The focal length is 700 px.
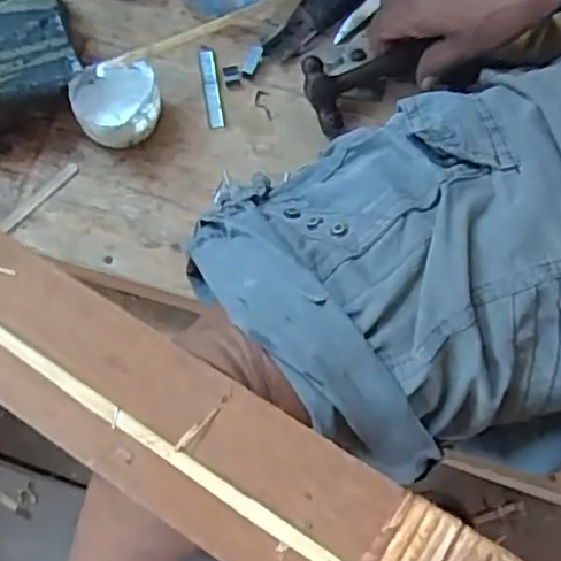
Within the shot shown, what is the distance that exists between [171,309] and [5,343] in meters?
0.171

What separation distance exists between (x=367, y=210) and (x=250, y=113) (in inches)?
6.31

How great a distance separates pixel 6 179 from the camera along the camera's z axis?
1.594 ft

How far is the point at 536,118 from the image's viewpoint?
379mm

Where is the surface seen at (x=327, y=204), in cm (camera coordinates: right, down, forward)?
(2.7, -4.6, 41.2)

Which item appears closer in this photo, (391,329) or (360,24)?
(391,329)

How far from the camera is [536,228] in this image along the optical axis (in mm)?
364

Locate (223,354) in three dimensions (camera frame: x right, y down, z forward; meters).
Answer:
(-0.031, 0.038, 0.377)

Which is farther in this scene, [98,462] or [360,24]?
[360,24]

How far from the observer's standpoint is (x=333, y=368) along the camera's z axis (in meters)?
0.368

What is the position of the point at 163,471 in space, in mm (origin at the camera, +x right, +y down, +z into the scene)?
(-60, 96, 362)

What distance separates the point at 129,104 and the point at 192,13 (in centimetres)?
9.3

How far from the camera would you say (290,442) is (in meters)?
0.357

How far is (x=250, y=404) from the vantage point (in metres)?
0.366

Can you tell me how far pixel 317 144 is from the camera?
1.627ft

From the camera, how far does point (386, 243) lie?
1.238ft

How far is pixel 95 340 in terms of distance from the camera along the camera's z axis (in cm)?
37.8

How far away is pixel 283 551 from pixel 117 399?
11.3 cm

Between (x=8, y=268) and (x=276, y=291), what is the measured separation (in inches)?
5.99

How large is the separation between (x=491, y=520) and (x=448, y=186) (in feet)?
1.685
